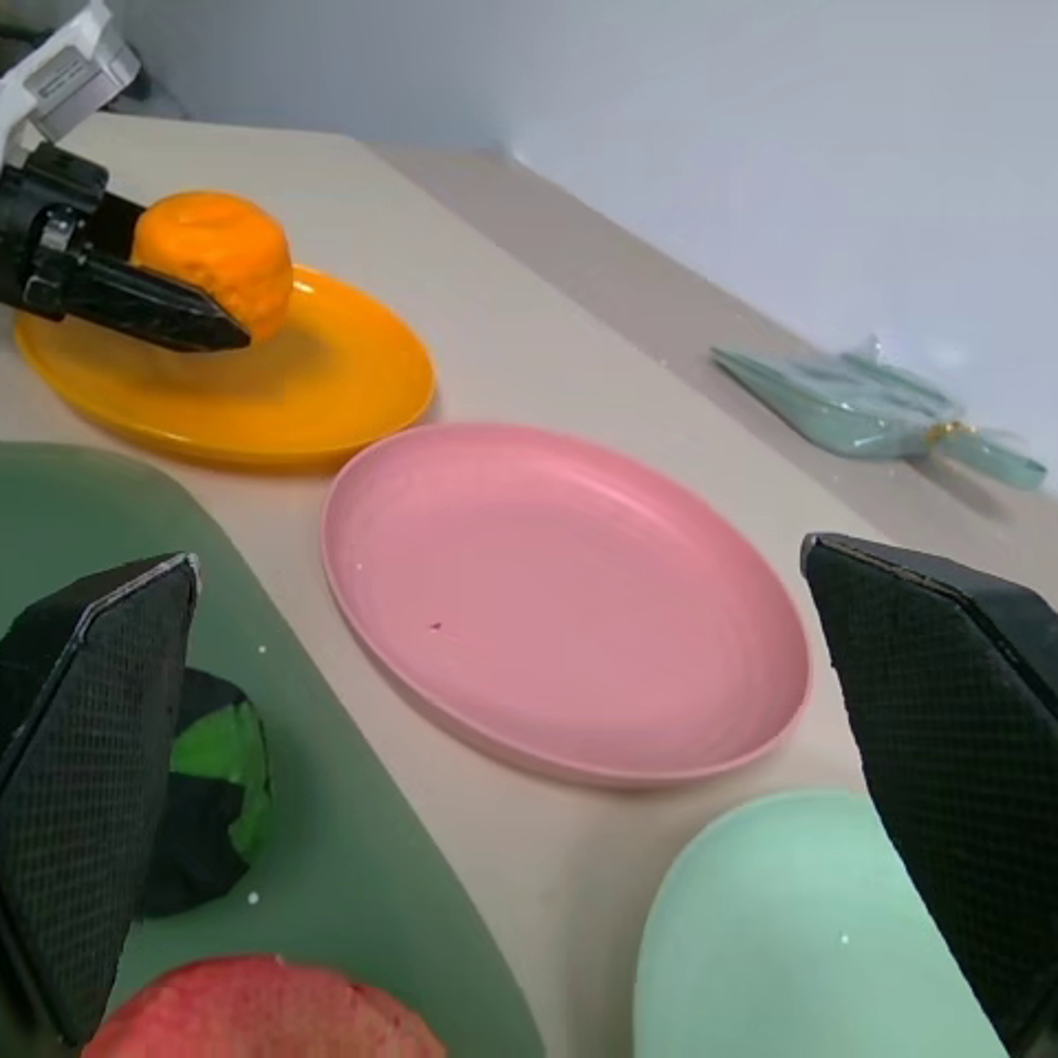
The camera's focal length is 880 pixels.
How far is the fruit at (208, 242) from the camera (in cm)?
35.6
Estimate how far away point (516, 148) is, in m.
0.853
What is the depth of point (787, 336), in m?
0.674
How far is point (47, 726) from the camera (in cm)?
6.4
